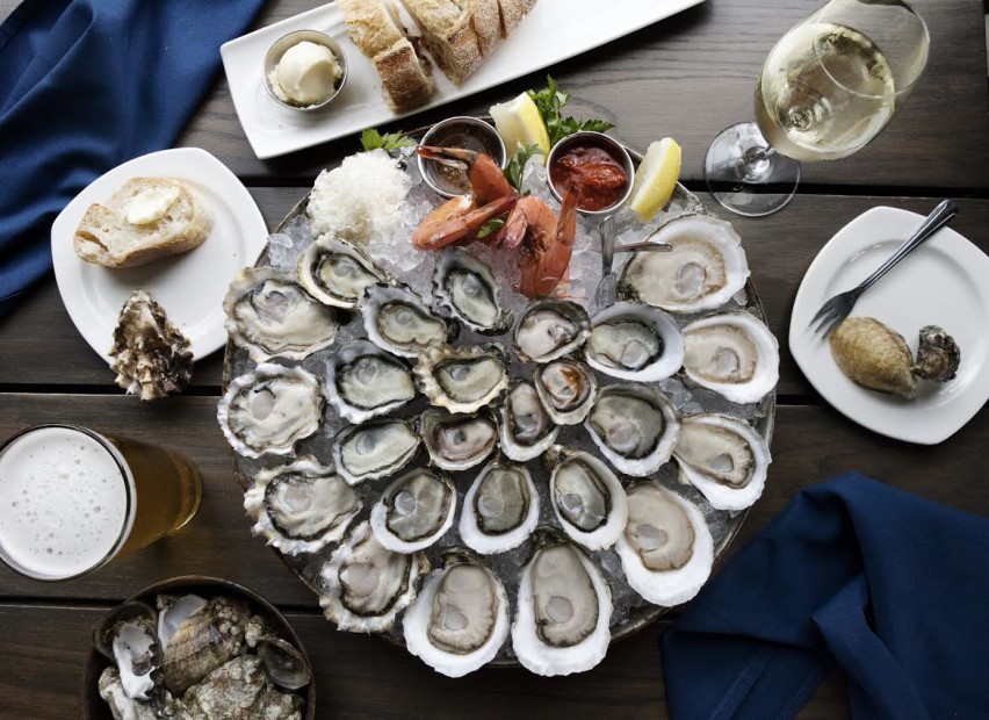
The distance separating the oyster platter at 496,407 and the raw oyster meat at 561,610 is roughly 151 mm.
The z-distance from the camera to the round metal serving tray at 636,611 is 727 mm.
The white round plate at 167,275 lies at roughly 816 mm from the camera.
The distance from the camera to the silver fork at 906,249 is 785 mm.
